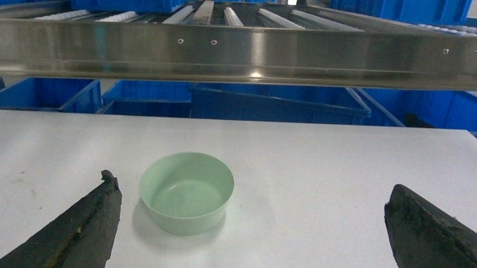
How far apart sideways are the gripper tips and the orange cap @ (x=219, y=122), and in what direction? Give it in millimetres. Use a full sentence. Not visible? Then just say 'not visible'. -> not visible
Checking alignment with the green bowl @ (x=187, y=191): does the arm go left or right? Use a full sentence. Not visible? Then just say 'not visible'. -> With respect to the fingers, the green bowl @ (x=187, y=191) is located on the left.
